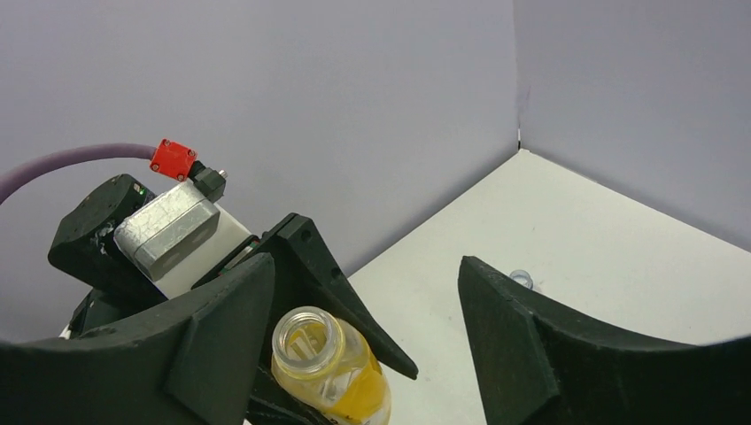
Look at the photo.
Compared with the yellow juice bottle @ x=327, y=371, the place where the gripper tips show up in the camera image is higher.
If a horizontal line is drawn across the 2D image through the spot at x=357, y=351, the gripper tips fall above it.
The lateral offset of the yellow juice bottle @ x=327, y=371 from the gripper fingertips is 0.016 metres left.
